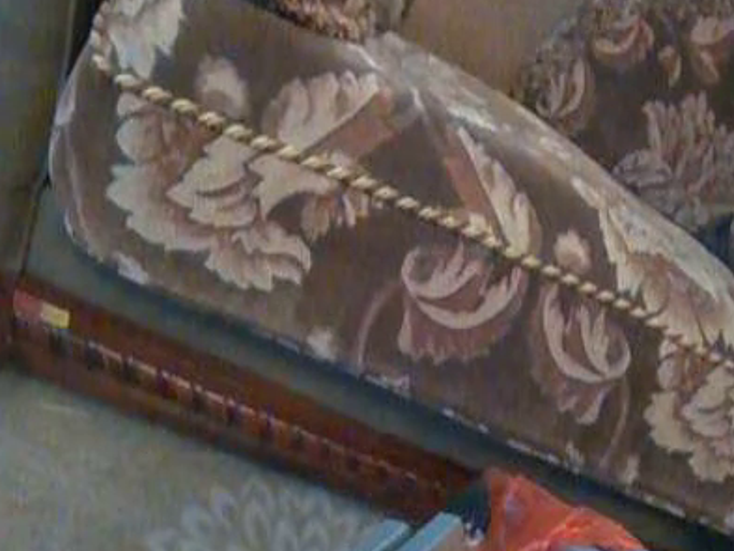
- deeper of point [258, 183] and point [14, 238]: Point [14, 238]
- which nearer point [600, 234] vs point [488, 68]: Point [600, 234]
- point [58, 473]/point [406, 17] closer to camera: Point [58, 473]
- point [90, 262] depth estimate: 720 mm
